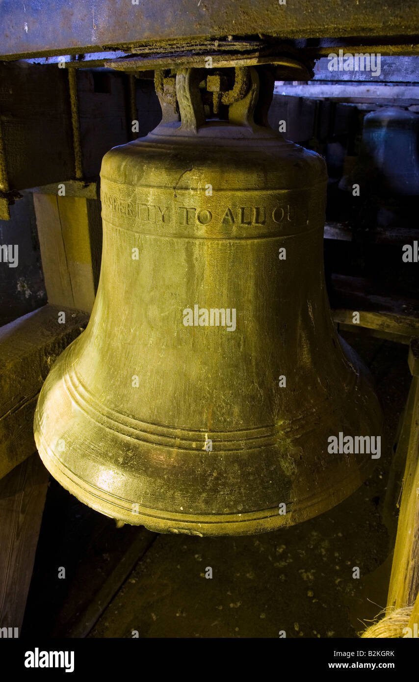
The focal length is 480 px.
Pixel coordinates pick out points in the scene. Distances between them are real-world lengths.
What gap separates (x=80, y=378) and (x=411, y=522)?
842 mm

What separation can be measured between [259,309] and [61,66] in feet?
3.32

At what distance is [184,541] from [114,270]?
2.46 metres

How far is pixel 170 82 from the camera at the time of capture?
39.4 inches

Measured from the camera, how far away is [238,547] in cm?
301

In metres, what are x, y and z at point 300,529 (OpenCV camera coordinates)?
(0.60, 1.24, 3.14)

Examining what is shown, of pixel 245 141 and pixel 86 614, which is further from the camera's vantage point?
pixel 86 614

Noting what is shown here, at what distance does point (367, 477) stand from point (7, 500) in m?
1.75

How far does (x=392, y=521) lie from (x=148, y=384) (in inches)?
94.9

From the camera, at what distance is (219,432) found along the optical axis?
3.23 ft

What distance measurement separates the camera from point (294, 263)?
104 cm

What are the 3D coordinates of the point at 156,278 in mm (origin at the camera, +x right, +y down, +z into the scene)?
(-115, -135, 1025)

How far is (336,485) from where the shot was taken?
1.00 m

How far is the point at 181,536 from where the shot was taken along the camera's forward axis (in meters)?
3.12

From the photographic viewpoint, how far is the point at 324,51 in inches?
39.3

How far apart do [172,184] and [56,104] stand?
3.16ft

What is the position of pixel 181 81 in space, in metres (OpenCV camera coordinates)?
(-0.05, -0.51, 0.94)

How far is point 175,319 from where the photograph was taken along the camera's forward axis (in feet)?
3.38

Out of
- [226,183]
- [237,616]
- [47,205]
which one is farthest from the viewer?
[237,616]

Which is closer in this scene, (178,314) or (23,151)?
(178,314)

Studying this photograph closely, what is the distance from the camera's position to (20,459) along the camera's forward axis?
2.04 meters

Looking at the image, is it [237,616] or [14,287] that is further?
[14,287]

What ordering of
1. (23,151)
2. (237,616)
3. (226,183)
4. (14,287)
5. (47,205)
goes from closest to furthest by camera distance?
(226,183) → (23,151) → (47,205) → (237,616) → (14,287)
